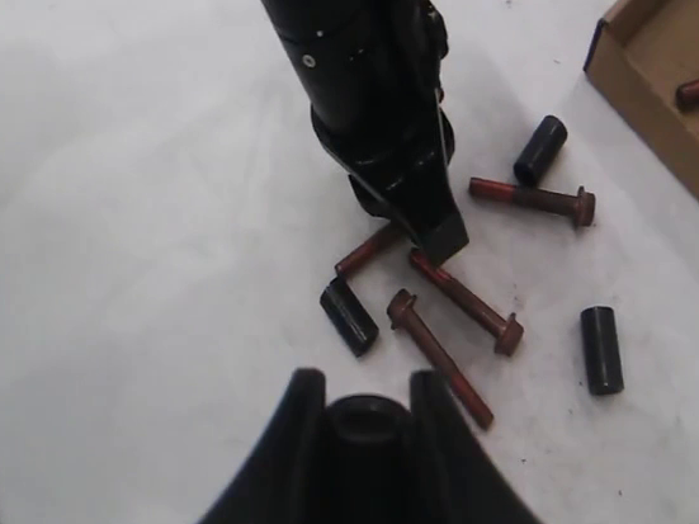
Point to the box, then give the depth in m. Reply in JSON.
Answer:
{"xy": [655, 94], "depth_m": 0.303}

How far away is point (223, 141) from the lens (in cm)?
36.6

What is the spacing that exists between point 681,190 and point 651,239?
3.1 centimetres

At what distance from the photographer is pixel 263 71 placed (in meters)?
0.374

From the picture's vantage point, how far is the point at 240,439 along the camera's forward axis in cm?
31.5

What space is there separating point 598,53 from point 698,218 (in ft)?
0.330

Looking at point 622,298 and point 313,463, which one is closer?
point 313,463

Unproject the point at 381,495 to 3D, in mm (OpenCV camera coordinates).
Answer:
(5, 36, 100)

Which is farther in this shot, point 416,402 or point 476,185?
point 476,185

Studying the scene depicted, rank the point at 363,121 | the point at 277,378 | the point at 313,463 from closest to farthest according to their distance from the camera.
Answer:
the point at 313,463 < the point at 363,121 < the point at 277,378

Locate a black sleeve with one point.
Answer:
(367, 451)

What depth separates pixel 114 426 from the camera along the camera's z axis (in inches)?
12.91

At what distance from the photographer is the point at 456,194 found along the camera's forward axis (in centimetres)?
33.5

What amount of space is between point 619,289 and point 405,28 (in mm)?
173

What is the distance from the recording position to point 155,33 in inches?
15.51

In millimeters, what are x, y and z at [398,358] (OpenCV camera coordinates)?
(25, 47, 311)

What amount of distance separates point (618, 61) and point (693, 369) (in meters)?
0.157

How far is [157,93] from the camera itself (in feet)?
1.254

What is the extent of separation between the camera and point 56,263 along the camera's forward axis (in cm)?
36.1
